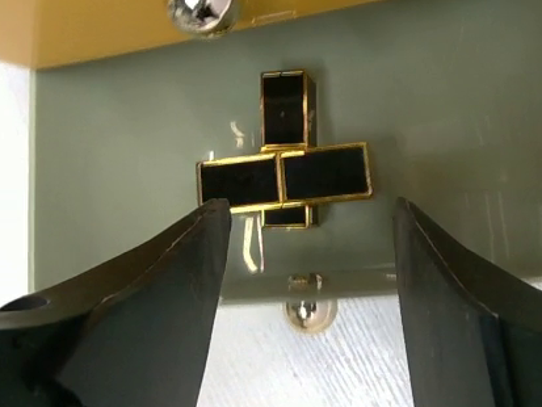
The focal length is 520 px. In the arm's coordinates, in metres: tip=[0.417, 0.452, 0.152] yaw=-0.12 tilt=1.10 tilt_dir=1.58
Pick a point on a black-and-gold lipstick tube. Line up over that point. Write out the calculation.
Black-and-gold lipstick tube: pixel (326, 171)
Where the gripper would land: (377, 233)
Offset right in the image ≈ -0.011 m
Offset up in the image ≈ 0.022 m
Image right, in the arm's axes = (cos(yaw), sin(yaw)) = (cos(-0.12), sin(-0.12)) = (0.993, -0.120)
Image up, in the arm's axes = (-sin(yaw), cos(yaw)) = (0.120, 0.993)
Move = offset right × image right + offset up × image up = -0.011 × (0.993, -0.120) + 0.022 × (0.120, 0.993) = (-0.008, 0.023) m
Goal = tip + move = (0.417, 0.452) + (-0.008, 0.023) = (0.409, 0.475) m
Length of the move = √((-0.008)² + 0.023²) = 0.024 m
Already lined up (within 0.02 m)? 0.024 ≥ 0.02, so no
